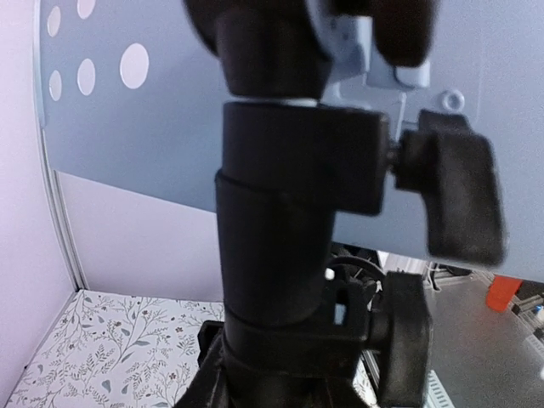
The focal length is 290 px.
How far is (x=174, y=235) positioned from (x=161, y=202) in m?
0.09

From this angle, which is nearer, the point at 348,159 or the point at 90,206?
the point at 348,159

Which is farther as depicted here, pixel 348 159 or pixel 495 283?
pixel 495 283

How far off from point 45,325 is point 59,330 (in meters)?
0.04

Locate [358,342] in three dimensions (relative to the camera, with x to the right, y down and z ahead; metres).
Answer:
(0.020, 0.032, 0.058)

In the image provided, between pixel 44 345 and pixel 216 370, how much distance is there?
0.68 metres

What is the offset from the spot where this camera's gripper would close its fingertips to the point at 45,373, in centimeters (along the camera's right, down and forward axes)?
(-45.7, 30.0, 30.0)

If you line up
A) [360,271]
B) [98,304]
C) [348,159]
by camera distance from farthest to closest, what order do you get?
[98,304] > [360,271] > [348,159]

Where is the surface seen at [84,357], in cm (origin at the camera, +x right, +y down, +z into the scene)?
(-38.8, 32.9, 46.1)

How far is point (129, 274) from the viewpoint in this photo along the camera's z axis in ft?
2.29

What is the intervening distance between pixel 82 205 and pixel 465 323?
1020 millimetres

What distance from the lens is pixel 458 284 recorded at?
0.74 metres

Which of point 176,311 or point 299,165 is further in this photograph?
point 176,311

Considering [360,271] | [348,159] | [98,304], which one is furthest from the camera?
[98,304]

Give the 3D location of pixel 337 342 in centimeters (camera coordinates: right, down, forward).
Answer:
(1.5, 3.1, 5.7)

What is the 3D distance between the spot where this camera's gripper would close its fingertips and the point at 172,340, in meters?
0.56

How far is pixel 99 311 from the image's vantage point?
0.59m

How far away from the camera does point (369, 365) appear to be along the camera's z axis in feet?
1.67

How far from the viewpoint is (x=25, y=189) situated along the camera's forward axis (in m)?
0.48

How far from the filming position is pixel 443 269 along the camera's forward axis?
820 mm

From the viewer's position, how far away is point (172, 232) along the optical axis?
66.2 cm

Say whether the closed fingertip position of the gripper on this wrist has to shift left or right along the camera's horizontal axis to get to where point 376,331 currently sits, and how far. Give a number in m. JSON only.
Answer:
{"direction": "right", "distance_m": 0.025}

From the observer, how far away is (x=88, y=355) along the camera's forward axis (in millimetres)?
468

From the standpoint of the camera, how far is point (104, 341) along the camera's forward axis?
51.3 centimetres

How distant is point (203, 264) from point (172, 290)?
0.12 meters

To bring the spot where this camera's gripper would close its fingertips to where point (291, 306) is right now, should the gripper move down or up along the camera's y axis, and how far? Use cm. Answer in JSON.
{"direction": "up", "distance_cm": 3.1}

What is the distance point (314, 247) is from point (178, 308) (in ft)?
2.25
